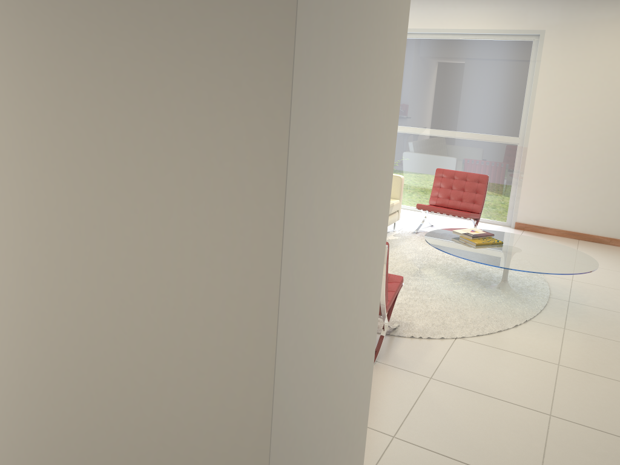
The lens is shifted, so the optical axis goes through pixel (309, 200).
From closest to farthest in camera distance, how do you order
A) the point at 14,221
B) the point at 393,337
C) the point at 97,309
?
the point at 97,309 → the point at 14,221 → the point at 393,337

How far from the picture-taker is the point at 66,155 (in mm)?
1716

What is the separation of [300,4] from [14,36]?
3.49ft

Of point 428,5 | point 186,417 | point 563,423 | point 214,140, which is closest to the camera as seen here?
point 214,140

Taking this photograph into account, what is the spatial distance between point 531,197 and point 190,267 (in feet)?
22.4

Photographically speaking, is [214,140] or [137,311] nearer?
[214,140]

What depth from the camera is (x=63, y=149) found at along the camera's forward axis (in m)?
1.72

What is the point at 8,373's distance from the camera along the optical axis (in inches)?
81.0

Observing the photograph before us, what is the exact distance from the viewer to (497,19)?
7.30 m

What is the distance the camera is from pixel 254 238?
4.65 feet

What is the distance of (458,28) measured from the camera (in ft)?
24.8

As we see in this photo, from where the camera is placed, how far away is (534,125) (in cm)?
728

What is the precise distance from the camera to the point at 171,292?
1.59 m

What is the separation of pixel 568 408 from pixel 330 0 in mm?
2872

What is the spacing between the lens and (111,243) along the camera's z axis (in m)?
1.68

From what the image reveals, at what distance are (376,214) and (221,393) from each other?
830 mm

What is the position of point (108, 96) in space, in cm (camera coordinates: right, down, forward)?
(-60, -31, 159)

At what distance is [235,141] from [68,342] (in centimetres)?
102

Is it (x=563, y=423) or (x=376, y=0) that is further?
(x=563, y=423)

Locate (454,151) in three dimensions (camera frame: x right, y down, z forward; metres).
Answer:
(2.13, -0.73, 7.91)

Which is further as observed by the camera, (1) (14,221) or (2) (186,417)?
(1) (14,221)

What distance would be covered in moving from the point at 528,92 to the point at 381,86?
6.23 metres

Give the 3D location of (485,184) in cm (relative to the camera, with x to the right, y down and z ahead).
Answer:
(225, -20, 687)
